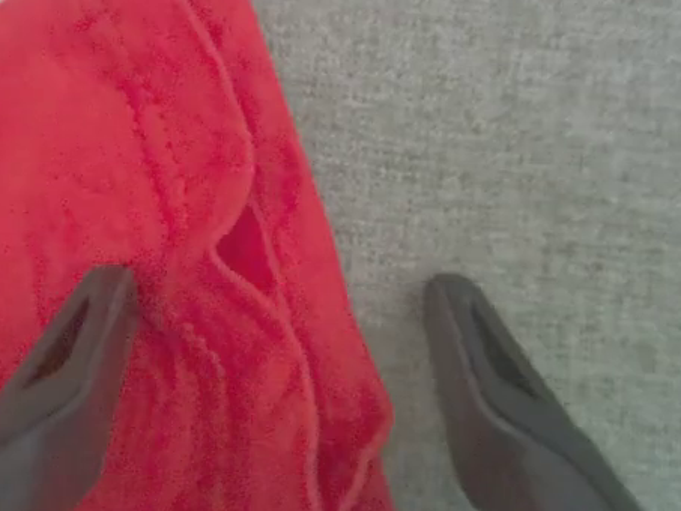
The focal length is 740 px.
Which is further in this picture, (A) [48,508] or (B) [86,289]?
(B) [86,289]

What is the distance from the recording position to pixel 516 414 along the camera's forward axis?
0.083 meters

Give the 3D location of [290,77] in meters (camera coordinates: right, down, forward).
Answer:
(-0.007, -0.026, 0.109)

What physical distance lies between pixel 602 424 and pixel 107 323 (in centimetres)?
6.4

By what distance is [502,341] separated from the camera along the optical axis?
0.302ft

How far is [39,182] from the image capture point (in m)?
0.108

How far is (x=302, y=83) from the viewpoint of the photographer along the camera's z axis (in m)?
0.108

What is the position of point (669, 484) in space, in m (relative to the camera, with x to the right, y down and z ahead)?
(0.040, 0.028, 0.099)

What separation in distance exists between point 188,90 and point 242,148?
1.3 centimetres

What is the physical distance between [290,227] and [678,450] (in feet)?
0.185

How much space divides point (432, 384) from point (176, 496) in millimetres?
37

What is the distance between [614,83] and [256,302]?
0.058 meters

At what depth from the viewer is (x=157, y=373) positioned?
0.336 feet

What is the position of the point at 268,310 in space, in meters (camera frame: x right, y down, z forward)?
(-0.010, 0.007, 0.099)

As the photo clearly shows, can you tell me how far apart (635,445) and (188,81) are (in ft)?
0.253

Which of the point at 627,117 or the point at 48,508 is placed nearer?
the point at 48,508

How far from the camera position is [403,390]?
102 mm

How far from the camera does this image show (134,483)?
9.9cm

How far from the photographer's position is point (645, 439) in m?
0.099

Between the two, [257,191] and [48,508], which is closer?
[48,508]

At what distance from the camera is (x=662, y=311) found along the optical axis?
10.2cm
